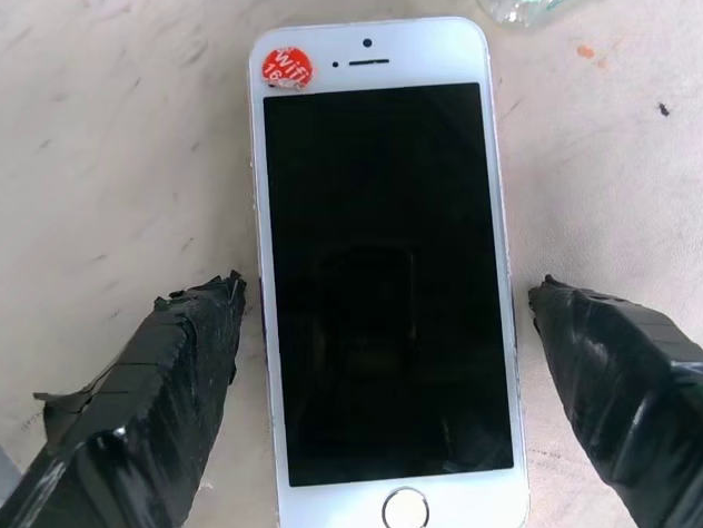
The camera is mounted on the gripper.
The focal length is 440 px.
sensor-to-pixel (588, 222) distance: 108 millimeters
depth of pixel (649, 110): 109 millimeters
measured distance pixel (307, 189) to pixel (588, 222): 69 millimeters
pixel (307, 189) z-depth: 97 millimeters
